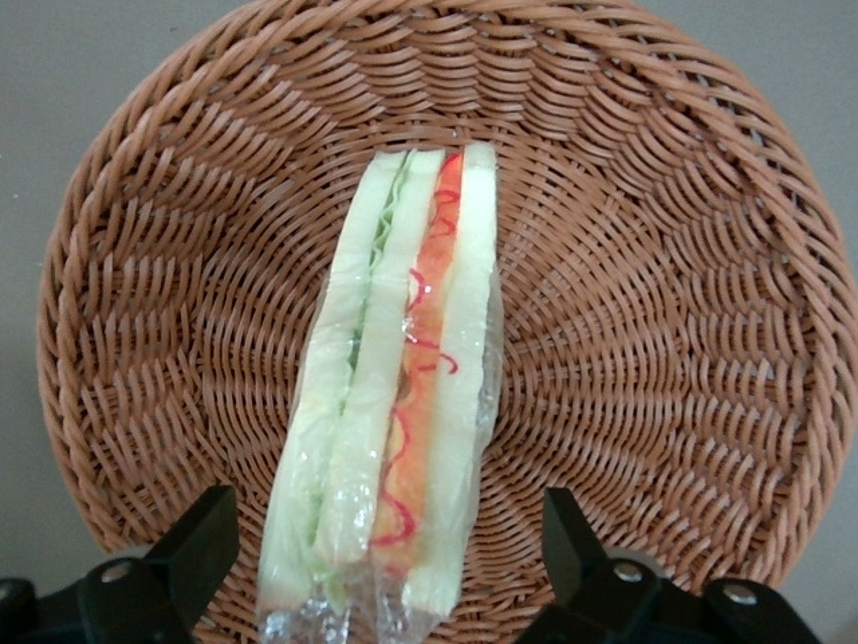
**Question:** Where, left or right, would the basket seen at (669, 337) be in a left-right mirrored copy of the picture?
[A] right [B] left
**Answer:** B

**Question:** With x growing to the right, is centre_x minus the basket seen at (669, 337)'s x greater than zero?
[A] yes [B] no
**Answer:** B

